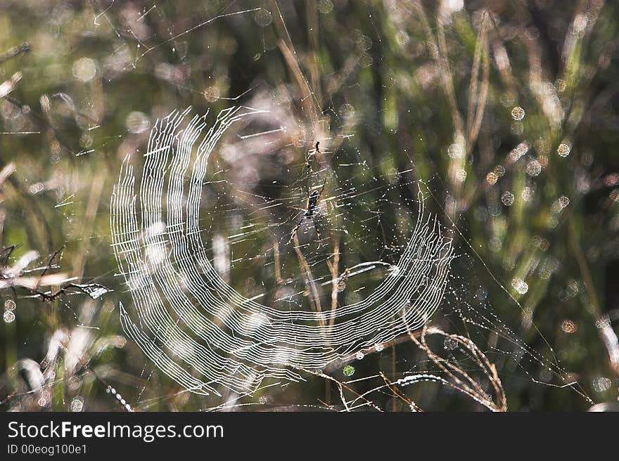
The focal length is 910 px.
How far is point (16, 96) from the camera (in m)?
0.71
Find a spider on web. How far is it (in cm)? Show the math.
Pixel: (310, 213)
Opposite edges: (289, 242), (317, 143)
Span in the image = sqrt((317 - 289)^2 + (242 - 143)^2) = 103 px
Real span ≈ 7.6 cm
Depth = focal length * real span / span in the image = 910 * 7.6 / 103 = 67.1 cm
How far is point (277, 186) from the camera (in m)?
0.67
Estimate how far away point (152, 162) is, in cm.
67.4
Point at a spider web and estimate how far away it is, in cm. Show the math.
Pixel: (235, 317)
Opposite edges: (114, 233), (426, 317)
Span in the image = sqrt((426 - 114)^2 + (317 - 233)^2) = 323 px
Real span ≈ 23.7 cm
Depth = focal length * real span / span in the image = 910 * 23.7 / 323 = 66.8 cm
